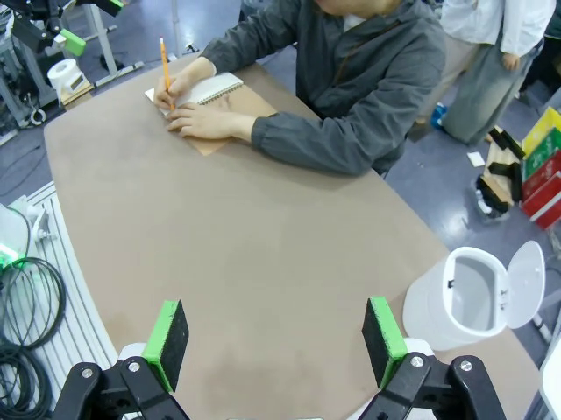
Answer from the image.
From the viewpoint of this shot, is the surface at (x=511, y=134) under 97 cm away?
no
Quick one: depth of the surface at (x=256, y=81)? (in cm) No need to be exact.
76 cm
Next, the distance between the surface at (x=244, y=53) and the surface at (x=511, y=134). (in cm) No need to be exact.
261 cm
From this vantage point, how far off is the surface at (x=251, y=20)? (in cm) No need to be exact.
72 cm
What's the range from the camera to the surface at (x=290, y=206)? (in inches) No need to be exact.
23 in
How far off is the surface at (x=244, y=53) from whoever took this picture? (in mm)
749 mm
